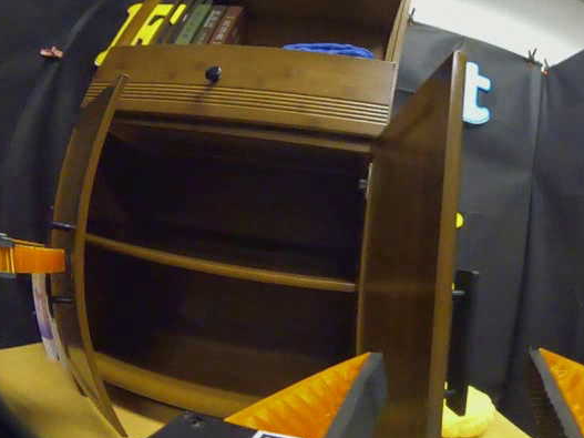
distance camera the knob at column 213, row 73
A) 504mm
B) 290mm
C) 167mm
A
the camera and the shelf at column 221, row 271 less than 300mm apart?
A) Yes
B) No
B
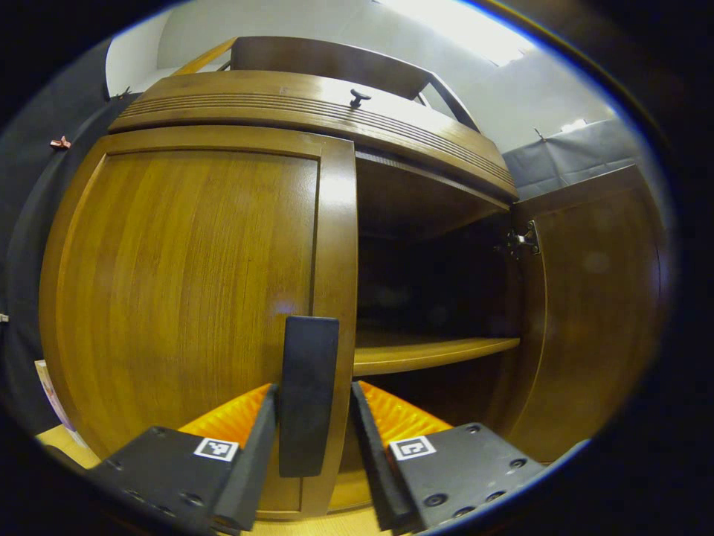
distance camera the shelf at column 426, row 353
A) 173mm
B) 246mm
B
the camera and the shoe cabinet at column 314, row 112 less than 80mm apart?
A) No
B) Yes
A
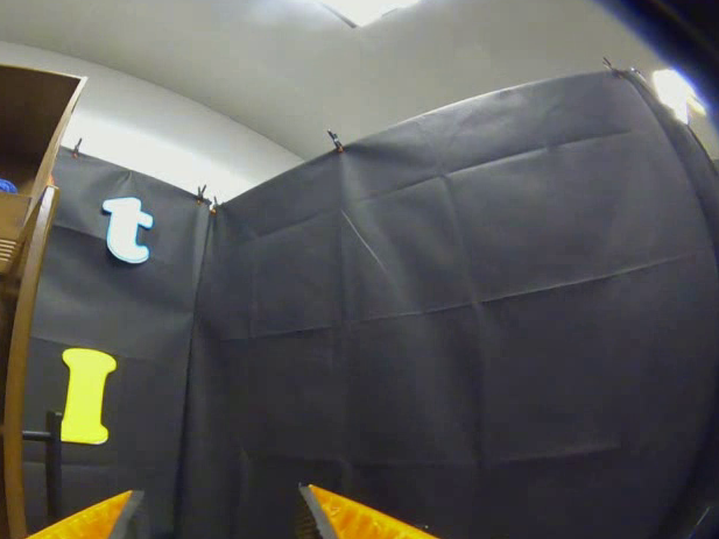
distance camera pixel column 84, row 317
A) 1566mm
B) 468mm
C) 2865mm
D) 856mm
D
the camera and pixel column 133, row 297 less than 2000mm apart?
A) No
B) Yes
B
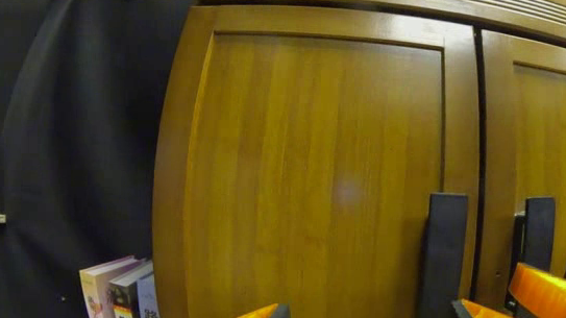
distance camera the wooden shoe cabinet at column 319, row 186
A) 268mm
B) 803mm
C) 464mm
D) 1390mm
A
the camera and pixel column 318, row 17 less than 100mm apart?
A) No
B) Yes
A
